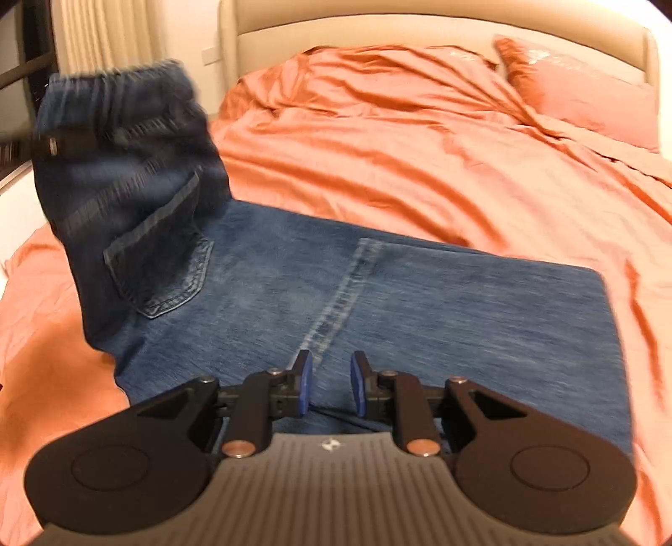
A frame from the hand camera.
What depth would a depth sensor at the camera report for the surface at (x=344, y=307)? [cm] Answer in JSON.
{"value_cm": 27.7}
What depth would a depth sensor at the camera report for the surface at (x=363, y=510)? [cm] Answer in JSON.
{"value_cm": 4.1}
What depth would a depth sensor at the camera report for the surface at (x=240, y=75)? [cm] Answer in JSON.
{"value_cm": 116.1}
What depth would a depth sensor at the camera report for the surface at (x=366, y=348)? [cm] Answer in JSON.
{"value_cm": 24.3}
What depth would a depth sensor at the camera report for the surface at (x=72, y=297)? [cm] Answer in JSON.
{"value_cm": 31.5}
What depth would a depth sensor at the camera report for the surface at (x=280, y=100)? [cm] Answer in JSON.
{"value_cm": 84.5}
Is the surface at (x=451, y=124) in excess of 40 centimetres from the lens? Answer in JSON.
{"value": true}
